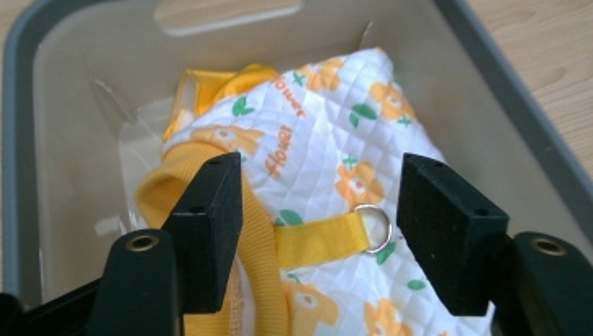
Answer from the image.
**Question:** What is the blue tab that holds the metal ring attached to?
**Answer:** The tab is yellow, not blue, and it is attached to the quilted fabric item.

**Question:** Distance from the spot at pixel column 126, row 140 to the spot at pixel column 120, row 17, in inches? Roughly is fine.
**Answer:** 3 inches

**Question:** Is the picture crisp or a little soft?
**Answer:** A little soft

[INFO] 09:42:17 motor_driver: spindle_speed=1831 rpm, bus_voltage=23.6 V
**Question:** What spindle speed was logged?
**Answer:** 1831 rpm

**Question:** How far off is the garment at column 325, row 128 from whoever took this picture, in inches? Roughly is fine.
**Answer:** 8 inches

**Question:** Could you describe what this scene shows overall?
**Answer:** A quilted white fabric item with a floral print and yellow ribbed trim lies in a greyish plastic bin. The bin rests on a light wood-look surface, and two black gripper fingers reach in from the bottom of the view.

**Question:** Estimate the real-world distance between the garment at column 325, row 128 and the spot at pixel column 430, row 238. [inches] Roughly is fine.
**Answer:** 4 inches

